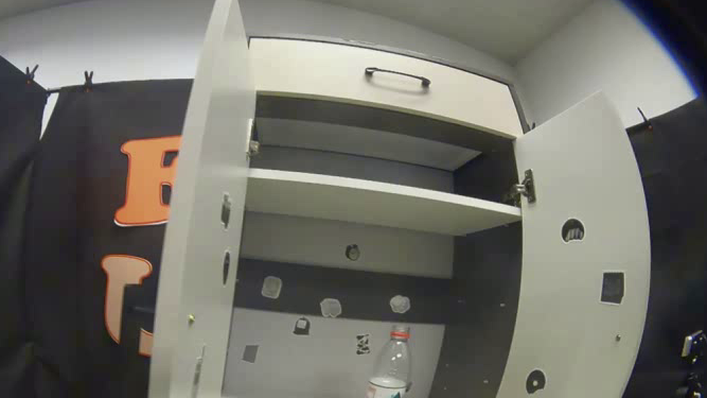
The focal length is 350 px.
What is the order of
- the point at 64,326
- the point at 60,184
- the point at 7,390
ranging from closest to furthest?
the point at 7,390 → the point at 64,326 → the point at 60,184

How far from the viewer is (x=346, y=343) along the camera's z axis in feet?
2.183

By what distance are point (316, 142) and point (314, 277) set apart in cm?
32.0

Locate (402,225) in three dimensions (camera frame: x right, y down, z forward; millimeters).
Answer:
(109, 62, 748)

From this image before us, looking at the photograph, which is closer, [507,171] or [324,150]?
[507,171]

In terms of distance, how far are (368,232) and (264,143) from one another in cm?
31.6

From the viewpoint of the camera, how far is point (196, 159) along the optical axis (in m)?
0.204

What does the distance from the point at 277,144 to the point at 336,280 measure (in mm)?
356

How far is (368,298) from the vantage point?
0.707 metres

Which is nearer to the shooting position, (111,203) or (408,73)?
(408,73)

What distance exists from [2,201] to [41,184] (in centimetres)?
15.1

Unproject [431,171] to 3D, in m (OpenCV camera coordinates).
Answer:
(0.195, -0.079, 0.815)

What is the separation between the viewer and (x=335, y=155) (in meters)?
0.767

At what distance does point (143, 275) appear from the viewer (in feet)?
2.258

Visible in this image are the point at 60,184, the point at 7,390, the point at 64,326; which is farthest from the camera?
the point at 60,184

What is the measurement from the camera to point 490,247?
0.654 metres

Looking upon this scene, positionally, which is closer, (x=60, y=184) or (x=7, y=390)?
(x=7, y=390)

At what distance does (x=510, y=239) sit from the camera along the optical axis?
596 mm

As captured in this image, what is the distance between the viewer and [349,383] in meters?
0.641

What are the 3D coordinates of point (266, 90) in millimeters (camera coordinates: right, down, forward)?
(-122, -197, 502)

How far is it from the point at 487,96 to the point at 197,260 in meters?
0.626

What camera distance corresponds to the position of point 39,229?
1.960 ft

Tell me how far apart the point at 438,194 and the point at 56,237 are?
91.0 centimetres
